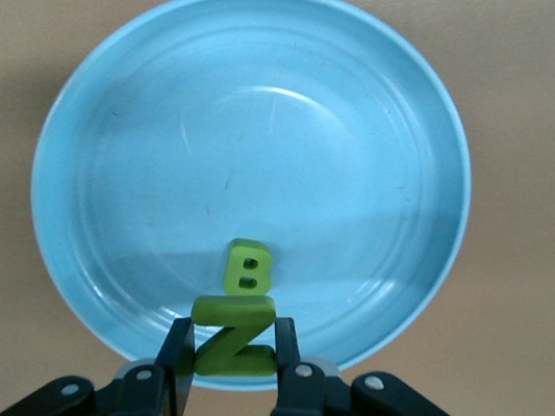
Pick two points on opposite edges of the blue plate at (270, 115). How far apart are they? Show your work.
Actual span ~ 18.9 cm
Edge pixels: (35, 165), (470, 184)
Apparent span = sqrt((470 - 35)**2 + (184 - 165)**2) = 435 px
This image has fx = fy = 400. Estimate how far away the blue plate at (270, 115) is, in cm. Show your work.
Depth = focal length * actual span / apparent span = 400 * 18.9 / 435 = 17.4 cm
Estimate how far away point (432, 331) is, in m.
0.24
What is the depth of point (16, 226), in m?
0.20
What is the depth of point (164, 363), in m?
0.12
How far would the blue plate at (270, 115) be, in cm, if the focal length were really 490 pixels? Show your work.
Depth = focal length * actual span / apparent span = 490 * 18.9 / 435 = 21.3 cm
